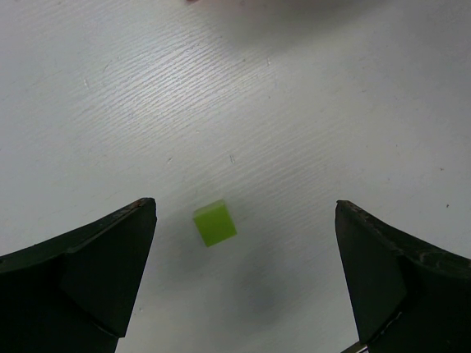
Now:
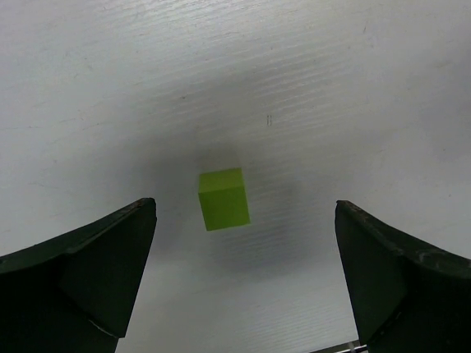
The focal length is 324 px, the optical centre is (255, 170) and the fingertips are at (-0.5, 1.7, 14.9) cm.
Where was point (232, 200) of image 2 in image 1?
[219, 217]
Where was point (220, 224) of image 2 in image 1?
[215, 239]
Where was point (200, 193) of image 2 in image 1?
[194, 218]
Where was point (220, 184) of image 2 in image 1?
[208, 209]
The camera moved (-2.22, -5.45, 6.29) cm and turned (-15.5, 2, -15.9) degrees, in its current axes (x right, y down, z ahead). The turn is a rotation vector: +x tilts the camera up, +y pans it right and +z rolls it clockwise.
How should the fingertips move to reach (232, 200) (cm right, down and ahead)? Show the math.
Same point in image 1: (219, 217)
Lens distortion: small
Corrected for the turn = (219, 217) rotated by (15.5, -2, 15.9) degrees = (208, 117)
Shift in y = 117 - 200 = -83 px
Pixels from centre = 117 - 170 = -53 px
Depth = (focal length * move down - pixels from centre * move ahead) / shift = (324 * (-5.45) - (-53) * 6.29) / (-83) = (-1765.8 - (-333.37)) / (-83) = -1432.43 / (-83) = 17.3 cm
Right of the camera = (x - centre x) * depth / focal length = (232 - 255) * 17.3 / 324 = -1.2 cm
Down from the camera = (y - centre y) * depth / focal length = (200 - 170) * 17.3 / 324 = 1.6 cm
From the fingertips = (right, down, depth) - fingertips = (-1.2, 1.6, 17.3) - (-0.5, 1.7, 14.9) = (-0.7, -0.1, 2.4) cm
Is that point where the fingertips would close? no
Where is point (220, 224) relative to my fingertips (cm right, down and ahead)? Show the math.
Same point in image 1: (215, 239)
Lens distortion: small
Corrected for the turn = (215, 239) rotated by (15.5, -2, 15.9) degrees = (199, 137)
Shift in y = 137 - 224 = -87 px
Pixels from centre = 137 - 170 = -33 px
Depth = (focal length * move down - pixels from centre * move ahead) / shift = (324 * (-5.45) - (-33) * 6.29) / (-87) = (-1765.8 - (-207.57)) / (-87) = -1558.23 / (-87) = 17.9 cm
Right of the camera = (x - centre x) * depth / focal length = (220 - 255) * 17.9 / 324 = -1.9 cm
Down from the camera = (y - centre y) * depth / focal length = (224 - 170) * 17.9 / 324 = 3.0 cm
From the fingertips = (right, down, depth) - fingertips = (-1.9, 3.0, 17.9) - (-0.5, 1.7, 14.9) = (-1.4, 1.3, 3.0) cm
Is that point where the fingertips would close? no
